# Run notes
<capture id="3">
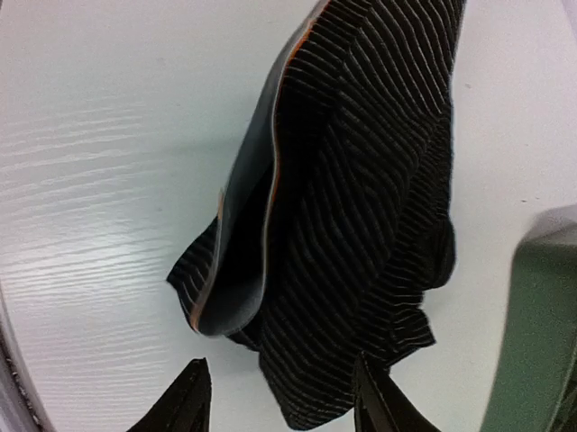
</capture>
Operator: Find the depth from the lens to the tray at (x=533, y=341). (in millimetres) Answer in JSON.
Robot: {"estimate_mm": 191}
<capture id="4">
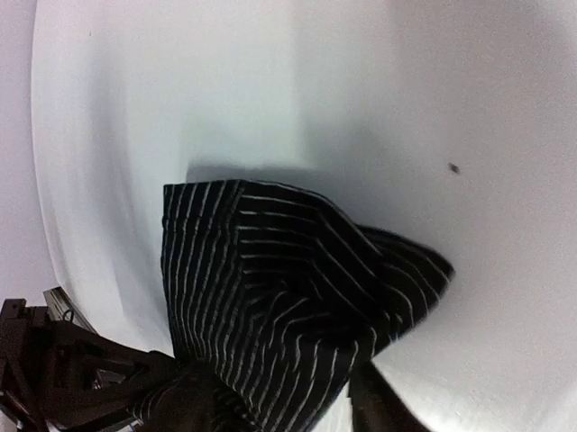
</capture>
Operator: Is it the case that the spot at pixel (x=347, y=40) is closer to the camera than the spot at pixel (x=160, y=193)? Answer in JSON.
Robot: {"estimate": true}
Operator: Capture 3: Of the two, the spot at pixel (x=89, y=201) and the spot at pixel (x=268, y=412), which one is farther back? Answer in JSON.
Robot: {"estimate": "spot at pixel (x=268, y=412)"}
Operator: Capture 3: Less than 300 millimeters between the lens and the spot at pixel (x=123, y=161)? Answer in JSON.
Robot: {"estimate": true}
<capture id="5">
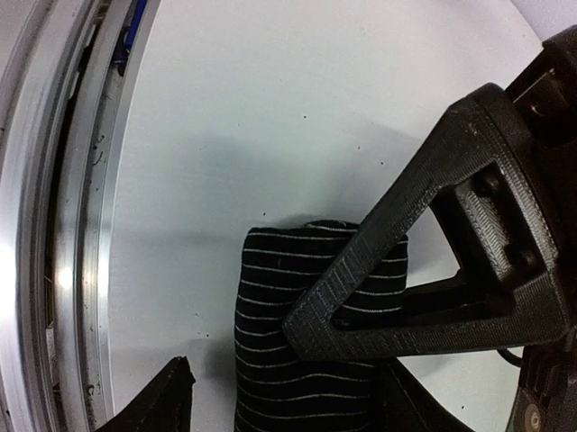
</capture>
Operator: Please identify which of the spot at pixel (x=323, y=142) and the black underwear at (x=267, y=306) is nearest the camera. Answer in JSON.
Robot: {"estimate": "black underwear at (x=267, y=306)"}
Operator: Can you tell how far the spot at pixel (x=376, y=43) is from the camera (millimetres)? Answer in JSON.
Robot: {"estimate_mm": 161}
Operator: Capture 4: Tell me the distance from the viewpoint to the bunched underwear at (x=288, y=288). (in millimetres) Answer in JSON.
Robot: {"estimate_mm": 94}
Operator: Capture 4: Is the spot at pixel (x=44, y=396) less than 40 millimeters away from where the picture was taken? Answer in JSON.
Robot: {"estimate": false}
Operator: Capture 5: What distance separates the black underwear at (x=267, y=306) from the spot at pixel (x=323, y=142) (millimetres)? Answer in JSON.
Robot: {"estimate_mm": 79}
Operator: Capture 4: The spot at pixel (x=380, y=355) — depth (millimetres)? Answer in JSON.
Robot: {"estimate_mm": 94}
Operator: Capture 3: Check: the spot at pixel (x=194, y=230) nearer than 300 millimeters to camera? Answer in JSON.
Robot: {"estimate": true}
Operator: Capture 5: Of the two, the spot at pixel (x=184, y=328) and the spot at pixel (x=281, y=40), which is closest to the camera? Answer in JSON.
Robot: {"estimate": "spot at pixel (x=184, y=328)"}
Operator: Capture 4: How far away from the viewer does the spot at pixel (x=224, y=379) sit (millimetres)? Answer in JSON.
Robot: {"estimate_mm": 113}
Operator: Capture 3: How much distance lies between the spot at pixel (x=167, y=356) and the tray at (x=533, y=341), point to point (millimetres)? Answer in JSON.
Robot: {"estimate_mm": 284}
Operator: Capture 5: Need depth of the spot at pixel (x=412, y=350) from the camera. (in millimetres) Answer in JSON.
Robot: {"estimate_mm": 68}
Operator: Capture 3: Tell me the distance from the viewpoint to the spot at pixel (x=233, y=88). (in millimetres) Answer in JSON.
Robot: {"estimate_mm": 153}
